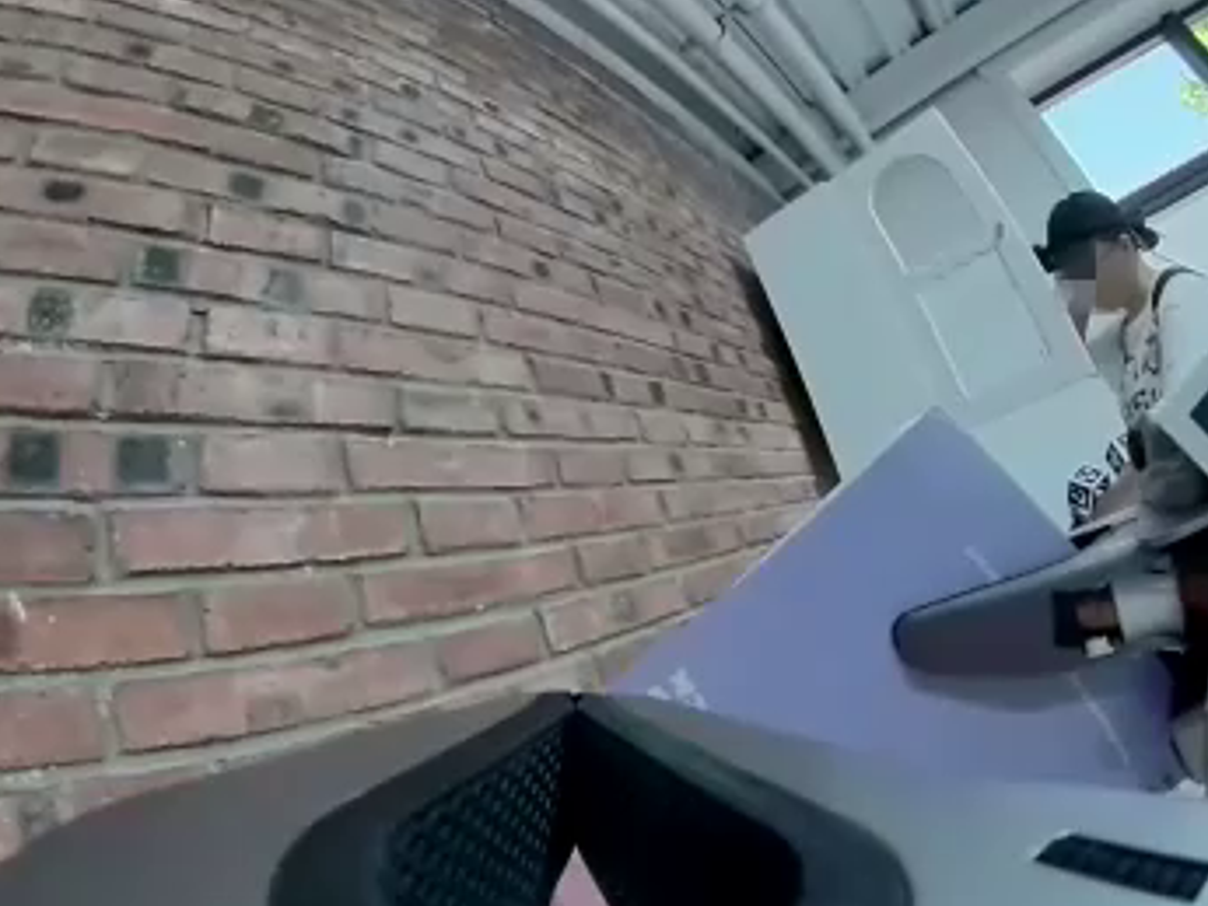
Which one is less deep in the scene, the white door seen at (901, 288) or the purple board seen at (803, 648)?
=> the purple board
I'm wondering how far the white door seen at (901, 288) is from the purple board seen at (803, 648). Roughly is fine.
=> 1052 millimeters
